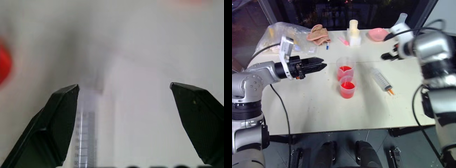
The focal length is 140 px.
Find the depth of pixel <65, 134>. Approximately 7.1 centimetres.
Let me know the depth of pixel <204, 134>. Approximately 6.7 centimetres.
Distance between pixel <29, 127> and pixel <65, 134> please Approximately 1.8 centimetres.
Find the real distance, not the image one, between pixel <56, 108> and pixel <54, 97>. Approximately 0.9 centimetres.
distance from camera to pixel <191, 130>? Approximately 7.7 centimetres.
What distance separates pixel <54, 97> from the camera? Approximately 7.2 centimetres.
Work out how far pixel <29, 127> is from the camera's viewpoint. Approximately 6.0 centimetres.
